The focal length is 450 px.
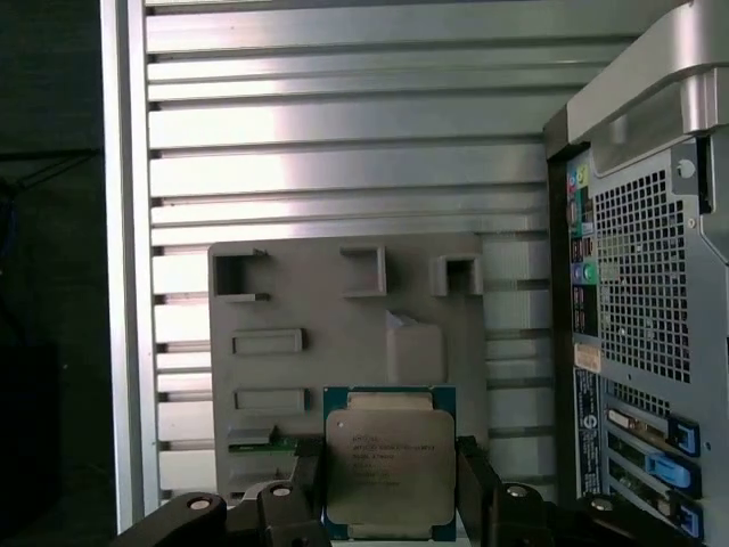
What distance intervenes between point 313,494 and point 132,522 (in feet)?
1.082

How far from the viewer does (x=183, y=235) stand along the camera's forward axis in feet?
1.214

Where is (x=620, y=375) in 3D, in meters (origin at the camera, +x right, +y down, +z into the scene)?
(0.163, 0.061, 0.283)

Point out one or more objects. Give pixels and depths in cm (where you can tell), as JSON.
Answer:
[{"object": "cpu", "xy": [388, 456], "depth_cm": 14.9}, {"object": "fixture", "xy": [342, 295]}]

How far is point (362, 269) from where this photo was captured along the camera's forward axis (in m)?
0.361

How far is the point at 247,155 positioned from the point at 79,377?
3.706 feet

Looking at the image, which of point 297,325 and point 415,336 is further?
point 297,325

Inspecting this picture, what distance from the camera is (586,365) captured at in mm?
328

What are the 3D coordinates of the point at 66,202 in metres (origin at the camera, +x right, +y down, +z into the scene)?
(-0.806, -0.207, 1.221)

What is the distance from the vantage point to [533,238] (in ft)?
1.208

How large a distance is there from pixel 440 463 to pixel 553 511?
4.5 centimetres

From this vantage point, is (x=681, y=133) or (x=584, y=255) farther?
(x=584, y=255)

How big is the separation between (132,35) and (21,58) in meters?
1.223

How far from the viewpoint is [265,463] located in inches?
14.08

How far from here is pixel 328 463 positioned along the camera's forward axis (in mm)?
149

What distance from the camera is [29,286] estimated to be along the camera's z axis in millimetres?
1215

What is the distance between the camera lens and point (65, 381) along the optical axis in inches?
47.39
